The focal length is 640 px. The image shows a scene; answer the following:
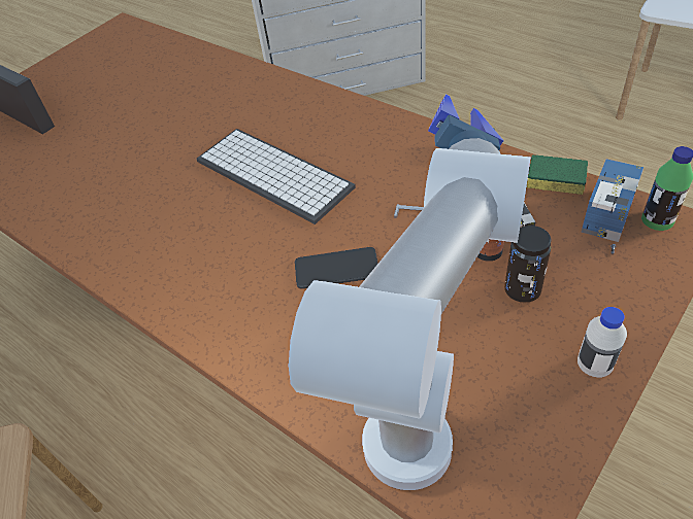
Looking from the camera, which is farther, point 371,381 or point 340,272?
point 340,272

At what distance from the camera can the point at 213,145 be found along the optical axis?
4.753 ft

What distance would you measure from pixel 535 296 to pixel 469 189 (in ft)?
1.519

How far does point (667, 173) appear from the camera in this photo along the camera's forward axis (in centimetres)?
109.8

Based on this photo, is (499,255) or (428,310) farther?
(499,255)

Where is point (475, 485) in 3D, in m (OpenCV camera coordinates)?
(0.181, 0.317, 0.897)

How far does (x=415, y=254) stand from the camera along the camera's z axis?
0.584 meters

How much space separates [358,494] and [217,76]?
1.180 metres

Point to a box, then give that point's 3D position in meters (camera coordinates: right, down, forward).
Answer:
(612, 200), at (0.463, -0.104, 1.129)

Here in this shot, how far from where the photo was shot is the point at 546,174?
1258 mm

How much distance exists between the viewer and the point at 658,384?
1.852 meters

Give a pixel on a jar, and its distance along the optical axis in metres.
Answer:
[528, 264], 1.017 metres

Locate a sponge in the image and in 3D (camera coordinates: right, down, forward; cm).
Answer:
[557, 174], at (41.0, -16.6, 125.5)

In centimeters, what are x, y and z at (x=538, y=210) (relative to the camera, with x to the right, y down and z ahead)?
(37.0, -9.4, 123.8)

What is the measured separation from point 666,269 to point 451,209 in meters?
0.651

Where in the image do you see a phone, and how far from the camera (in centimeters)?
(335, 267), 117.8 centimeters

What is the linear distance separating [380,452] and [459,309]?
0.309 meters

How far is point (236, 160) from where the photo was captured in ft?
4.597

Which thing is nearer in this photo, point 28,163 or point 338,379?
point 338,379

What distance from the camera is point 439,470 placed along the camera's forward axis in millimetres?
883

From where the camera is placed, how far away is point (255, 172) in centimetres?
136.7
